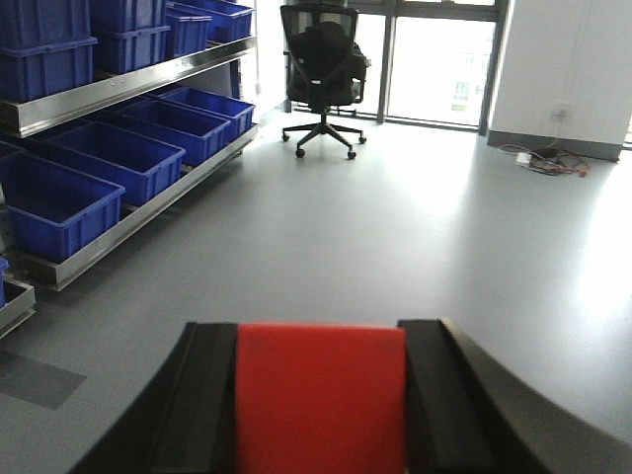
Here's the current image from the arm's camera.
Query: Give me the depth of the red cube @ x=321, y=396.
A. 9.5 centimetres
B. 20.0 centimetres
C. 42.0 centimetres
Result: A
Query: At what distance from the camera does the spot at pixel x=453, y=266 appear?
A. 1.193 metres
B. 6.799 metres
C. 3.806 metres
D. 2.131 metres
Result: D
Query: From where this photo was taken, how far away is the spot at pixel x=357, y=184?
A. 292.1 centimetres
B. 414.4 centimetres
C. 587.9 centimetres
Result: A
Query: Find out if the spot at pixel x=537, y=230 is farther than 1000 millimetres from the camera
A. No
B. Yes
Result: B
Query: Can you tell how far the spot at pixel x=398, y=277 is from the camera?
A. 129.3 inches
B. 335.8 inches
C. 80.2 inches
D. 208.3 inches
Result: C
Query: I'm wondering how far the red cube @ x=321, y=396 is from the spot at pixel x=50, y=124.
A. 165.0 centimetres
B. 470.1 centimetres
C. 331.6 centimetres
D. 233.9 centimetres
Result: A
